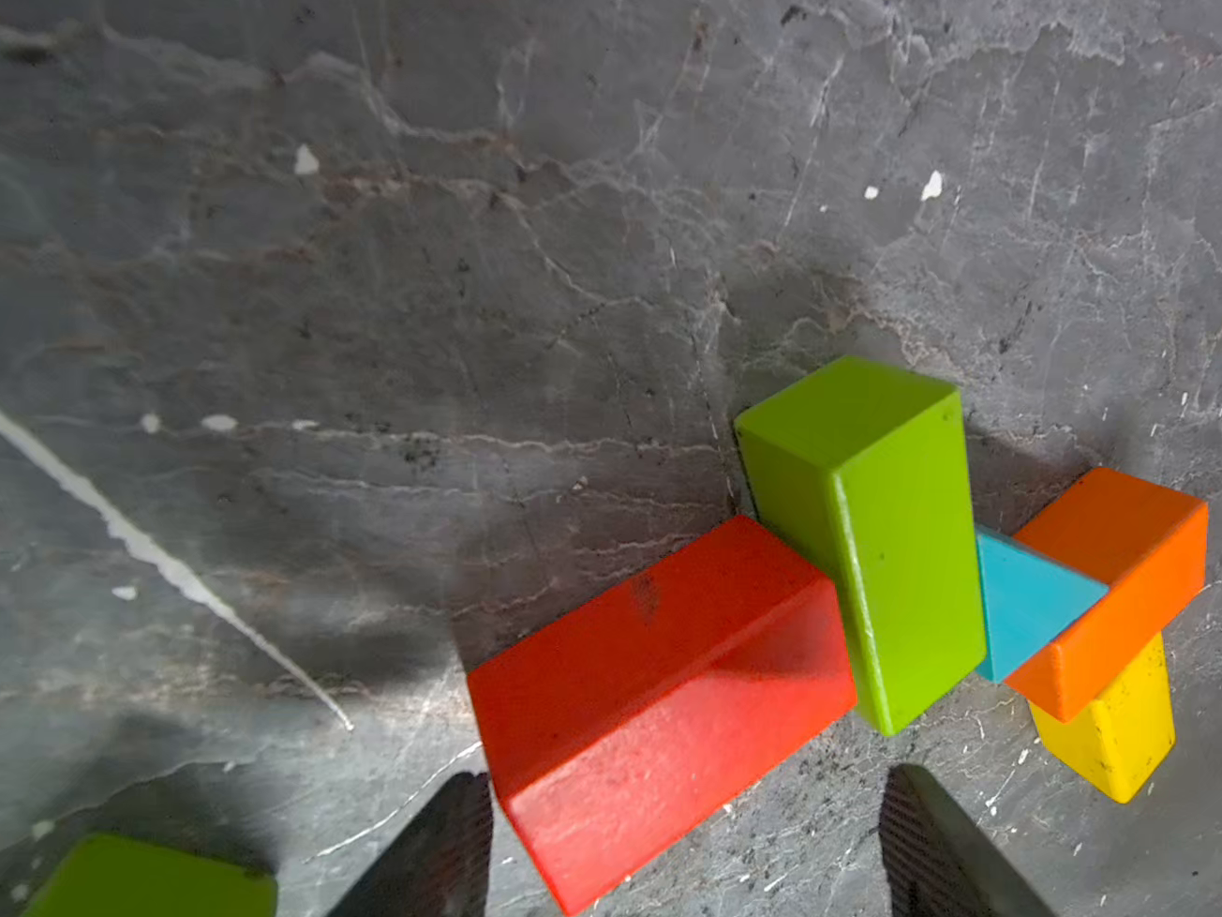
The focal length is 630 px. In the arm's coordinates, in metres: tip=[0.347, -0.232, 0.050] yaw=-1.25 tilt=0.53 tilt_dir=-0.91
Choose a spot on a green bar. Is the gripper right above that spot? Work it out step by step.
Green bar: pixel (848, 443)
Going straight down, the gripper lands at: (672, 796)
Offset right in the image ≈ 0.032 m
Offset up in the image ≈ 0.049 m
Image right, in the arm's axes = (cos(yaw), sin(yaw)) = (cos(-1.25), sin(-1.25)) = (0.315, -0.949)
Image up, in the arm's axes = (-sin(yaw), cos(yaw)) = (0.949, 0.315)
Move = offset right × image right + offset up × image up = 0.032 × (0.315, -0.949) + 0.049 × (0.949, 0.315) = (0.057, -0.015) m
Target = tip + move = (0.347, -0.232) + (0.057, -0.015) = (0.404, -0.247) m
Distance to move = √(0.057² + (-0.015)²) = 0.059 m
Lined up (within 0.02 m)? 0.059 ≥ 0.02, so no
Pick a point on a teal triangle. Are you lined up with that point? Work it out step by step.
Teal triangle: pixel (1035, 595)
Going straight down, the gripper lands at: (672, 796)
Offset right in the image ≈ 0.085 m
Offset up in the image ≈ 0.011 m
Image right, in the arm's axes = (cos(yaw), sin(yaw)) = (cos(-1.25), sin(-1.25)) = (0.315, -0.949)
Image up, in the arm's axes = (-sin(yaw), cos(yaw)) = (0.949, 0.315)
Move = offset right × image right + offset up × image up = 0.085 × (0.315, -0.949) + 0.011 × (0.949, 0.315) = (0.037, -0.077) m
Target = tip + move = (0.347, -0.232) + (0.037, -0.077) = (0.384, -0.309) m
Distance to move = √(0.037² + (-0.077)²) = 0.085 m
Lined up (within 0.02 m)? 0.085 ≥ 0.02, so no
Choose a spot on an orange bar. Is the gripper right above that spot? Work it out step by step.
Orange bar: pixel (1123, 530)
Going straight down, the gripper lands at: (672, 796)
Offset right in the image ≈ 0.132 m
Offset up in the image ≈ 0.012 m
Image right, in the arm's axes = (cos(yaw), sin(yaw)) = (cos(-1.25), sin(-1.25)) = (0.315, -0.949)
Image up, in the arm's axes = (-sin(yaw), cos(yaw)) = (0.949, 0.315)
Move = offset right × image right + offset up × image up = 0.132 × (0.315, -0.949) + 0.012 × (0.949, 0.315) = (0.053, -0.121) m
Target = tip + move = (0.347, -0.232) + (0.053, -0.121) = (0.400, -0.353) m
Distance to move = √(0.053² + (-0.121)²) = 0.132 m
Lined up (within 0.02 m)? 0.132 ≥ 0.02, so no
